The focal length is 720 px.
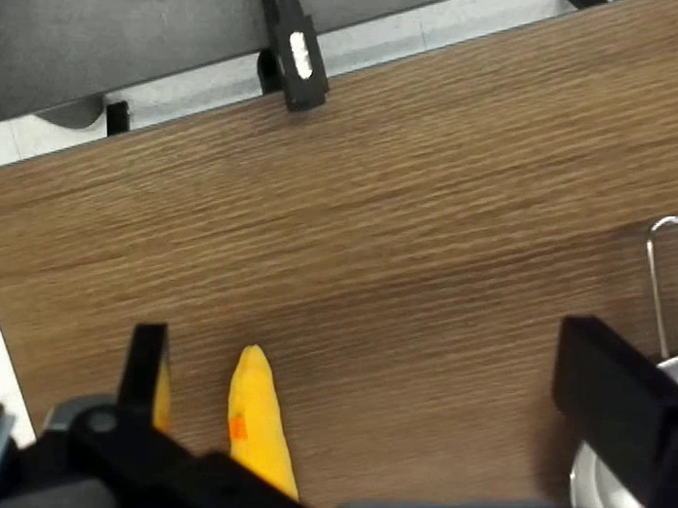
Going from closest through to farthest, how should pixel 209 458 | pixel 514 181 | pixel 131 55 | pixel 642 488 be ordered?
pixel 209 458
pixel 642 488
pixel 131 55
pixel 514 181

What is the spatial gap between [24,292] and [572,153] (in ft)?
0.911

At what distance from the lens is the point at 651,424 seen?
13.7 cm

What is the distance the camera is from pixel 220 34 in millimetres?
329

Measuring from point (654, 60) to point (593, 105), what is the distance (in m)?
0.033

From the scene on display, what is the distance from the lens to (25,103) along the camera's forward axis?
1.065 feet

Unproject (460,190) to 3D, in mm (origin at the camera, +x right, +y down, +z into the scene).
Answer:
(58, -31, 359)

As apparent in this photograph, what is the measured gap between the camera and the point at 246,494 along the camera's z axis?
3.49 inches

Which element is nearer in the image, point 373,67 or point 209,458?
point 209,458

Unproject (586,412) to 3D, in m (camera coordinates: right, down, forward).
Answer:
(0.051, 0.033, 0.158)

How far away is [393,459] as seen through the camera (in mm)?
388

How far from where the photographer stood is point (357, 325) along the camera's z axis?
368 millimetres

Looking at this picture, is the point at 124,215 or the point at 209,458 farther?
the point at 124,215

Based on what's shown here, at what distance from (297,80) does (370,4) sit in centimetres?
6.7

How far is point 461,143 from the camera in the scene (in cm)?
35.4

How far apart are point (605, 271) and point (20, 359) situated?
0.983 ft

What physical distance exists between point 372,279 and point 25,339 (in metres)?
0.180

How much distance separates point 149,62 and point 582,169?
213 millimetres

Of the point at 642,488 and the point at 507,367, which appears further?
the point at 507,367

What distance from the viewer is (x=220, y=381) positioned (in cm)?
36.7

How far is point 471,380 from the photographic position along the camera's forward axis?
1.254 ft

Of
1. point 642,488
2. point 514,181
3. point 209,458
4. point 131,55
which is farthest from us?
point 514,181

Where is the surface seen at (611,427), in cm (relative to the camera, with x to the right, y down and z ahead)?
(5.3, 3.4, 14.9)
